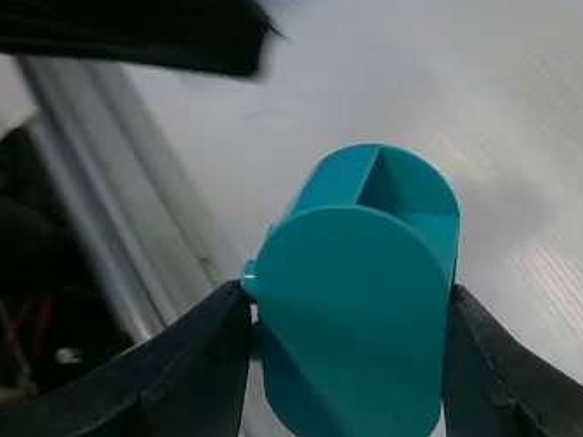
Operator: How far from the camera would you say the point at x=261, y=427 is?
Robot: approximately 390 mm
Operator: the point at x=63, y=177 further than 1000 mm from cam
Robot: no
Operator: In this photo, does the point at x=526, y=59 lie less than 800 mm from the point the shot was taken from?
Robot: yes
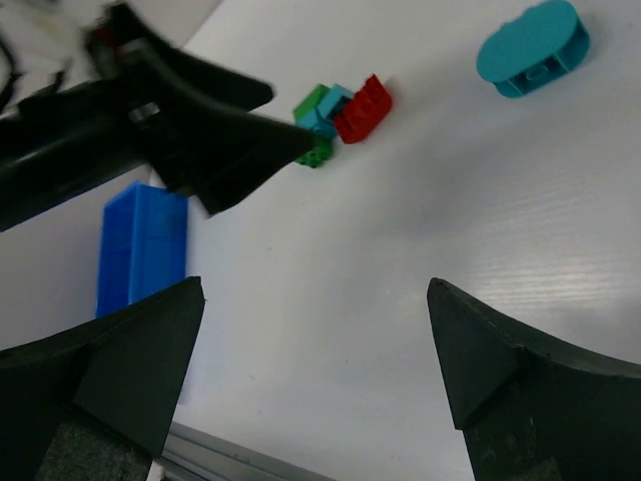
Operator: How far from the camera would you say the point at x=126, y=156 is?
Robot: approximately 229 mm
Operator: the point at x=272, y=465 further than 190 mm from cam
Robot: yes
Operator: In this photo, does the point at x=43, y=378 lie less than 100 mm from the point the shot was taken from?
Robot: yes
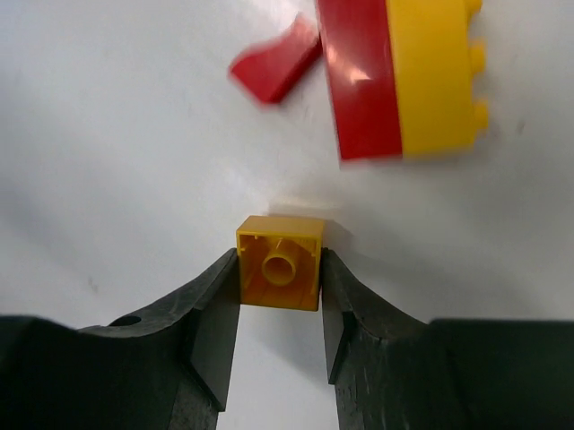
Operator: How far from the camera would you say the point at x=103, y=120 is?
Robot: approximately 167 mm
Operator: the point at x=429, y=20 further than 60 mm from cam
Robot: yes
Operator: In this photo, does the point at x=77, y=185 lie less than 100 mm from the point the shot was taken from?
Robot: no
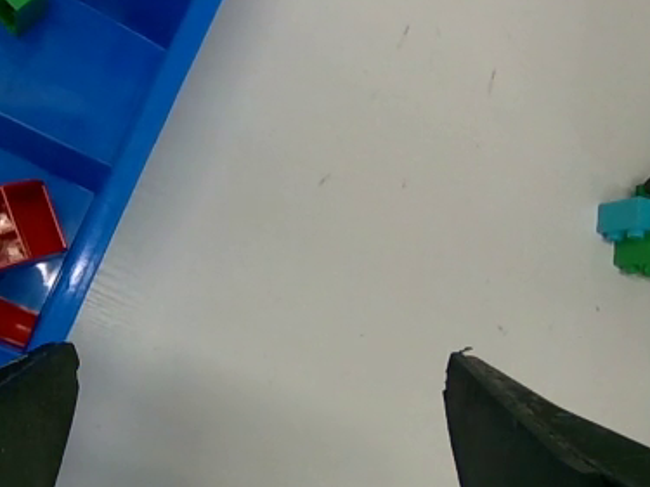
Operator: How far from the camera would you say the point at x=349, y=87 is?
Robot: approximately 389 mm
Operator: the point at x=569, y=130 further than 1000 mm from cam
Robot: no
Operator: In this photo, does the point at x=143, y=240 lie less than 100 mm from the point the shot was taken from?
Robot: no
